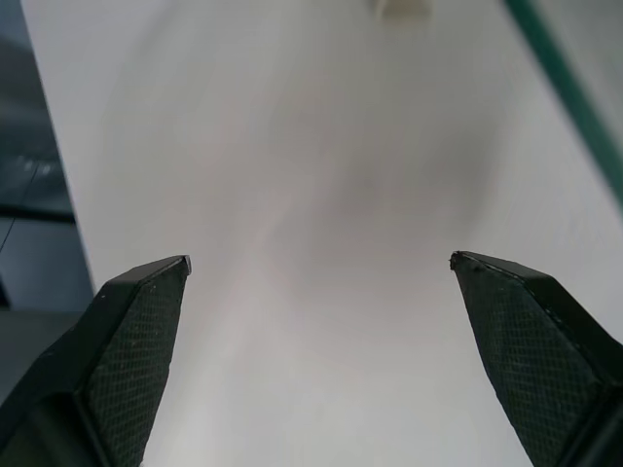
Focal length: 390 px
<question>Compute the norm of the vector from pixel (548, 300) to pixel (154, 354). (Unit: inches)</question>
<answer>3.0</answer>
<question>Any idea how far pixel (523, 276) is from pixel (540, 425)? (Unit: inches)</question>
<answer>1.0</answer>
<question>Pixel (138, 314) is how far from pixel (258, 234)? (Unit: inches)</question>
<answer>2.4</answer>
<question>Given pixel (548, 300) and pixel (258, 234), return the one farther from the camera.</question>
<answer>pixel (258, 234)</answer>
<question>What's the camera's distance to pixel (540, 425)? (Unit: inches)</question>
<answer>2.6</answer>
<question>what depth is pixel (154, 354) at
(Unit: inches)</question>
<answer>3.1</answer>
